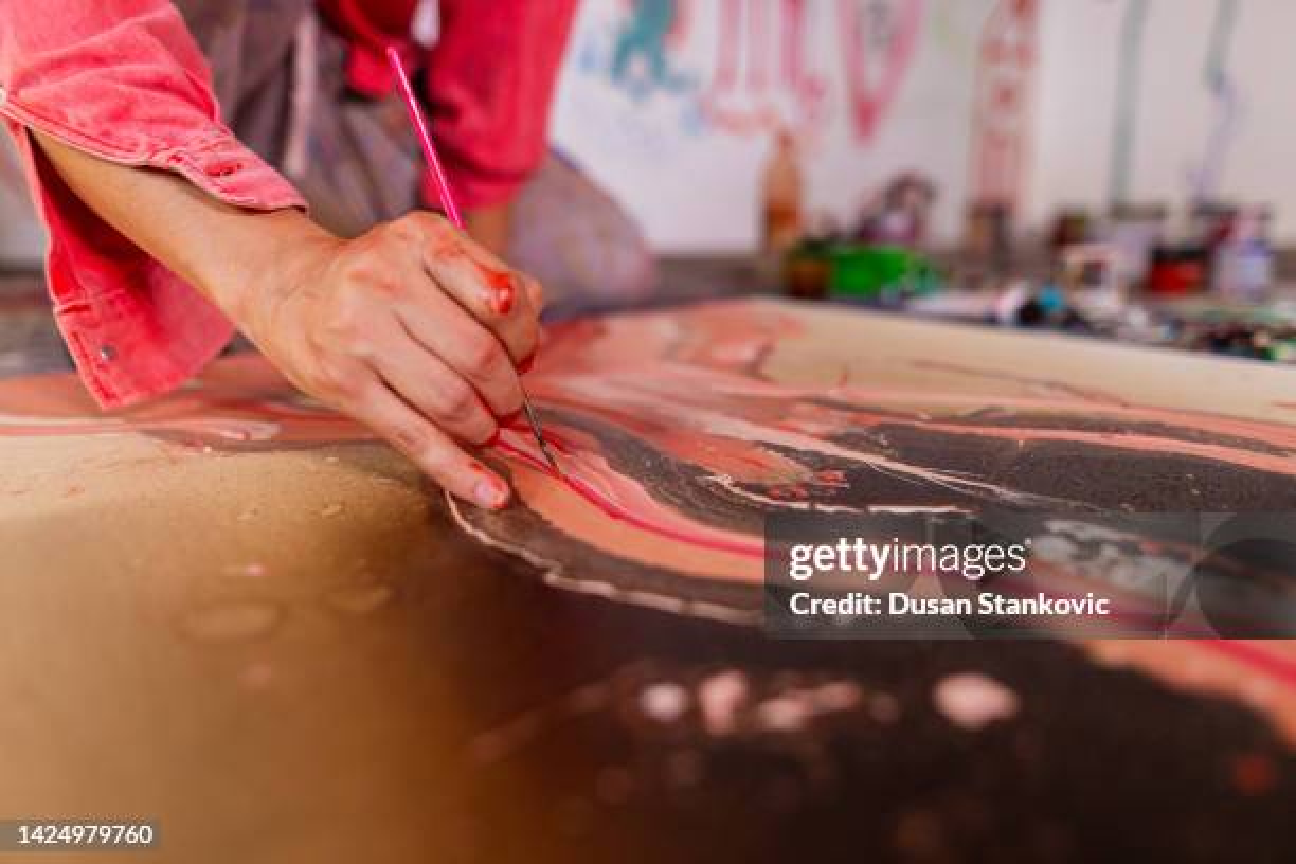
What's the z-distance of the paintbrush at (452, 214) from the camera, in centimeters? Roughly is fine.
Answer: 55 centimeters.
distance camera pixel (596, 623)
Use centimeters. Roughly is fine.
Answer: 42 centimeters.
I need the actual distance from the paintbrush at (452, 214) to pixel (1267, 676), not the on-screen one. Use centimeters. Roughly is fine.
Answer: 35 centimeters.
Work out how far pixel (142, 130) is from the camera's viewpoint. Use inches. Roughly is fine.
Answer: 22 inches.
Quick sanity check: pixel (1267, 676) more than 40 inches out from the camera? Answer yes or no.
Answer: No.
